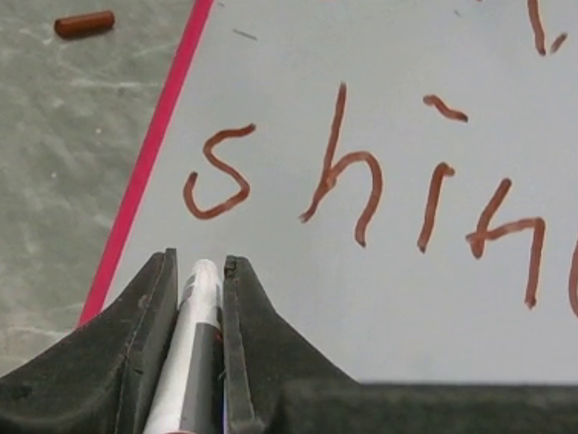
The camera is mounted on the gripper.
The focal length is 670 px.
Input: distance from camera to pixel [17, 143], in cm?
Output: 36.8 centimeters, roughly.
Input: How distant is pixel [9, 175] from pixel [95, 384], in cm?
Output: Estimated: 30.6 centimeters.
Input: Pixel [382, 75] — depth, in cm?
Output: Approximately 23.7 centimeters.
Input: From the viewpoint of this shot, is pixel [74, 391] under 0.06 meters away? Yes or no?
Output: No
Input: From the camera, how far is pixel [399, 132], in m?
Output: I'd estimate 0.238 meters.
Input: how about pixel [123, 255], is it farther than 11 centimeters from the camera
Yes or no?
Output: Yes
